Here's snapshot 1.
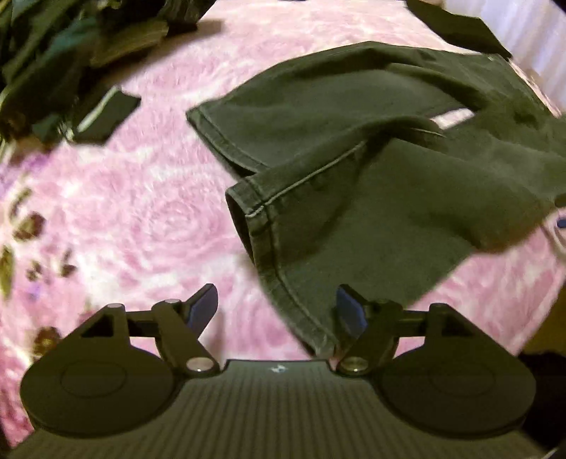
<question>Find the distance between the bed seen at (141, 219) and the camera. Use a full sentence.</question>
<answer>In camera coordinates, the bed seen at (141, 219) has a depth of 20.8 cm.</answer>
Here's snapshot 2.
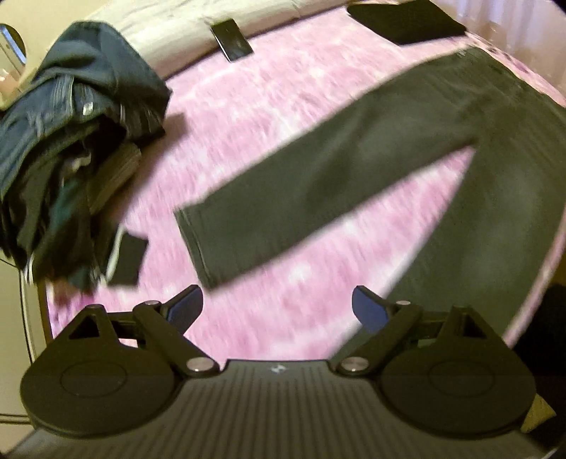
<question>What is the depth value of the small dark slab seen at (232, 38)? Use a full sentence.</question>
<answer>Measured from the camera, the small dark slab seen at (232, 38) is 59.7 cm away.</answer>
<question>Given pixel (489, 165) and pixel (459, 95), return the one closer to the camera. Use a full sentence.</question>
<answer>Of the two, pixel (489, 165) and pixel (459, 95), the one nearest the camera is pixel (489, 165).</answer>
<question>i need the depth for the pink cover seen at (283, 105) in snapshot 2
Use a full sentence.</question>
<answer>The range from the camera to the pink cover seen at (283, 105) in snapshot 2 is 47.7 cm.</answer>
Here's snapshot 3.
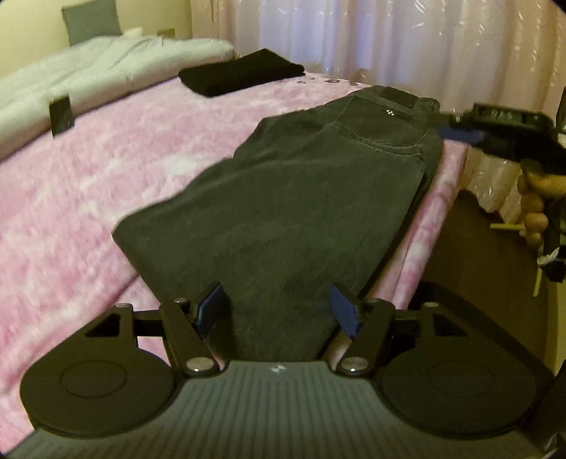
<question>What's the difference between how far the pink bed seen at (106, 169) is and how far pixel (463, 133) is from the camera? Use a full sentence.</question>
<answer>The pink bed seen at (106, 169) sits deeper in the scene than pixel (463, 133), by 15.4 cm.</answer>
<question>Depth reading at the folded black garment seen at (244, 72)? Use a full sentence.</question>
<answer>Seen from the camera, the folded black garment seen at (244, 72) lies at a depth of 65.1 cm.</answer>
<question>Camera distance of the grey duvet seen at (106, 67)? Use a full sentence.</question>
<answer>Along the camera's viewing axis, the grey duvet seen at (106, 67) is 71.9 cm out.</answer>
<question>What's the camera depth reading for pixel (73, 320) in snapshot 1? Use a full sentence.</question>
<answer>Pixel (73, 320) in snapshot 1 lies at roughly 16.6 cm from the camera.</answer>
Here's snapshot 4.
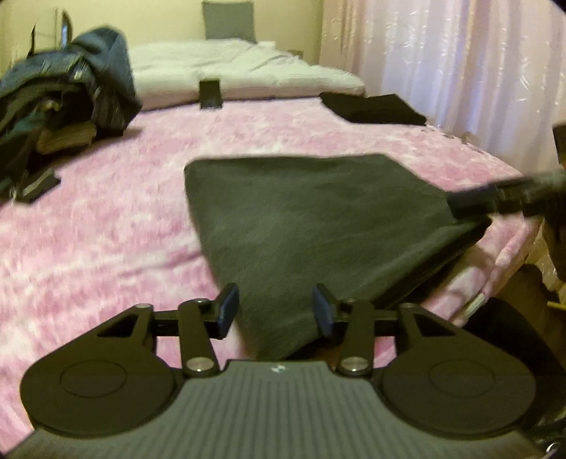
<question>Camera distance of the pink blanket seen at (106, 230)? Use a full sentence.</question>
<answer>Relative to the camera, the pink blanket seen at (106, 230) sits at a depth of 26.9 cm.</answer>
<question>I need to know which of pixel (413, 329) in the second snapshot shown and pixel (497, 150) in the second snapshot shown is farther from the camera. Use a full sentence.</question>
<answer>Comparing how far pixel (413, 329) in the second snapshot shown and pixel (497, 150) in the second snapshot shown are from the camera, the farther is pixel (497, 150) in the second snapshot shown.</answer>
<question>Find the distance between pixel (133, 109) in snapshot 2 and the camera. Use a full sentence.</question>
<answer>The z-distance from the camera to pixel (133, 109) in snapshot 2 is 37.5 cm.</answer>
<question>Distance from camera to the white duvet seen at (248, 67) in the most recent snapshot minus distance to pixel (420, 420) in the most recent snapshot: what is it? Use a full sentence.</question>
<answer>The extra depth of the white duvet seen at (248, 67) in the most recent snapshot over pixel (420, 420) in the most recent snapshot is 98.0 cm.</answer>
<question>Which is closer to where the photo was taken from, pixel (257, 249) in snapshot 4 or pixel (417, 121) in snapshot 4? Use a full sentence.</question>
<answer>Of pixel (257, 249) in snapshot 4 and pixel (417, 121) in snapshot 4, the lower depth value goes to pixel (257, 249) in snapshot 4.</answer>
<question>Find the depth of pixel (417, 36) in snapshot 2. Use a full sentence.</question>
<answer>Looking through the camera, pixel (417, 36) in snapshot 2 is about 53.9 cm away.</answer>
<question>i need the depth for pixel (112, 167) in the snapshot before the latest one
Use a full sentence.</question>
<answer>The depth of pixel (112, 167) in the snapshot before the latest one is 35.7 cm.</answer>
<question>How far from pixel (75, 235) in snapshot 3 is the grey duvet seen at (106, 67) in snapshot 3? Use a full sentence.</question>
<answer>The distance of the grey duvet seen at (106, 67) in snapshot 3 from pixel (75, 235) in snapshot 3 is about 92.4 cm.</answer>
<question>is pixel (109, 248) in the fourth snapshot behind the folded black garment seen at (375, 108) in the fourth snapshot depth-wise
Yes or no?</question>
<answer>no</answer>
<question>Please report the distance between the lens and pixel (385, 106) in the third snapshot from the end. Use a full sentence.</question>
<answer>The depth of pixel (385, 106) in the third snapshot from the end is 43.0 cm.</answer>
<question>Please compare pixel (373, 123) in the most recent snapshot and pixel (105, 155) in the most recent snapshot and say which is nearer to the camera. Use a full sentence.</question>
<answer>Of pixel (105, 155) in the most recent snapshot and pixel (373, 123) in the most recent snapshot, the one nearer the lens is pixel (105, 155) in the most recent snapshot.</answer>
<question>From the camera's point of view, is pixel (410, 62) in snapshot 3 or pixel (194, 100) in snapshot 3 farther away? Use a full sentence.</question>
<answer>Between pixel (194, 100) in snapshot 3 and pixel (410, 62) in snapshot 3, the object deeper in the scene is pixel (410, 62) in snapshot 3.</answer>
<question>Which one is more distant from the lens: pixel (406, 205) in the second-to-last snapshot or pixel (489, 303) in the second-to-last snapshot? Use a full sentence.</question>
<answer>Checking pixel (406, 205) in the second-to-last snapshot against pixel (489, 303) in the second-to-last snapshot, the farther from the camera turns out to be pixel (489, 303) in the second-to-last snapshot.</answer>
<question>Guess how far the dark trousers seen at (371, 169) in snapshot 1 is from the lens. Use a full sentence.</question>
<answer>The distance from the camera to the dark trousers seen at (371, 169) in snapshot 1 is 22.9 cm.</answer>
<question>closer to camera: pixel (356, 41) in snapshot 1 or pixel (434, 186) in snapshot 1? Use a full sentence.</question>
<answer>Of pixel (356, 41) in snapshot 1 and pixel (434, 186) in snapshot 1, the lower depth value goes to pixel (434, 186) in snapshot 1.</answer>
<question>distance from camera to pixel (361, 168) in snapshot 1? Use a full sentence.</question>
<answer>Looking through the camera, pixel (361, 168) in snapshot 1 is about 22.4 cm away.</answer>
